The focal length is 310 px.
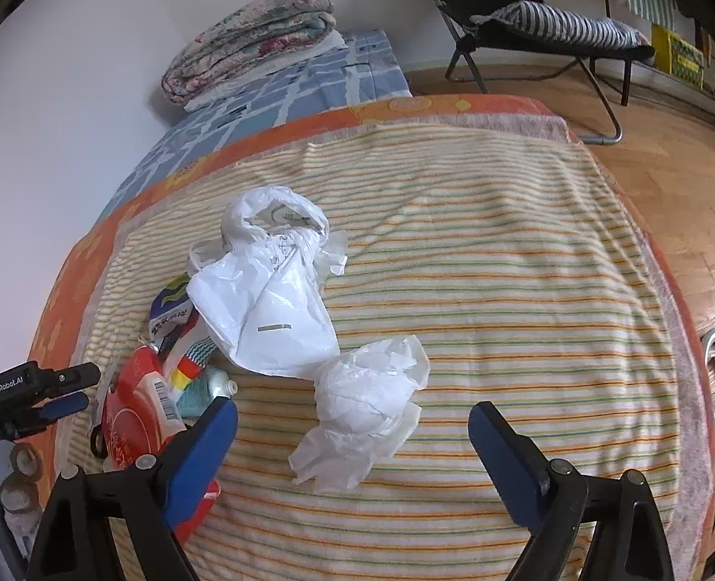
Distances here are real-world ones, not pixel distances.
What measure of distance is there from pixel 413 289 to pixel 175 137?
1049 mm

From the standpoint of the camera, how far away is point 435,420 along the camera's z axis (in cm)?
14.5

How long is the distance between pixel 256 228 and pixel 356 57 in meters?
0.843

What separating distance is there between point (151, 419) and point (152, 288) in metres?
0.183

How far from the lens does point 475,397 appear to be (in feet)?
0.479

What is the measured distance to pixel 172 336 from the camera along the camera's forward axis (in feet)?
0.662

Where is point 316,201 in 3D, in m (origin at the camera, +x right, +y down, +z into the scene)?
(-0.036, -0.079, 0.262)

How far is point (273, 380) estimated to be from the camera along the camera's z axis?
7.10 inches

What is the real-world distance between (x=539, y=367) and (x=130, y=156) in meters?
1.340

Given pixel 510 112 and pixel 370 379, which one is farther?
pixel 510 112

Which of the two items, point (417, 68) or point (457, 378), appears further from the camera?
point (417, 68)

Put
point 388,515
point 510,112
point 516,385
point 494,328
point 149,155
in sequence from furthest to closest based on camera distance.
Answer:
point 149,155
point 510,112
point 494,328
point 516,385
point 388,515

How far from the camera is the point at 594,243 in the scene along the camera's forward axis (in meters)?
0.173

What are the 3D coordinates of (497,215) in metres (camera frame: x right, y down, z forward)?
(0.103, -0.057, 0.205)

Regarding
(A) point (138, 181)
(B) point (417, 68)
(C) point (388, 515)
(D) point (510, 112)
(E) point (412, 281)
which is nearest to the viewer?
(C) point (388, 515)

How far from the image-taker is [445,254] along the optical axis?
19.8cm

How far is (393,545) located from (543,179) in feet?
0.942

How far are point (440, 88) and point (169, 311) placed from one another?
1.369 meters

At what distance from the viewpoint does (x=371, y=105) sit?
402 millimetres

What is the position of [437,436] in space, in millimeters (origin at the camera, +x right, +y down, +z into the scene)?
(42, 74, 139)

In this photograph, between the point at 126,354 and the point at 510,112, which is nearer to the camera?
the point at 126,354

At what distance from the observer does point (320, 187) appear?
0.896 feet

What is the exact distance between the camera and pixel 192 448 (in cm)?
7.3
